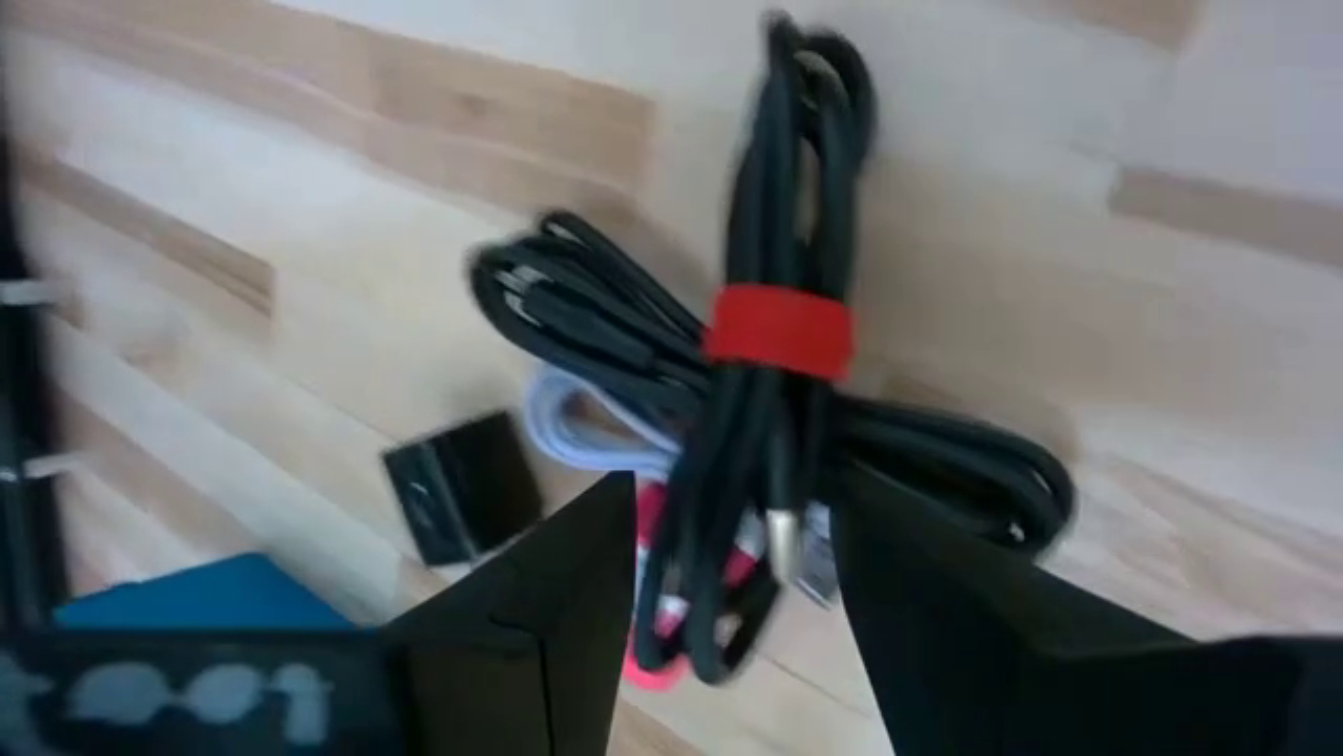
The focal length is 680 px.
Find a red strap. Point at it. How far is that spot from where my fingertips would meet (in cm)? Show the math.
Where the fingertips would meet: at (739, 503), depth ≈ 11.0 cm
Red strap: at (781, 326), depth ≈ 11.8 cm
Forward = object depth - fingertip depth = 11.8 - 11.0 = 0.8 cm
Right of the fingertips ≈ 0.8 cm
Down from the fingertips ≈ -2.9 cm
Distance = √(forward² + right² + down²) = √(0.8² + 0.8² + (-2.9)²) = 3.1 cm
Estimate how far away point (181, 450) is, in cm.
33.0
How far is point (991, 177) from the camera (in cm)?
13.5
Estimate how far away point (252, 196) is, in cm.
25.6
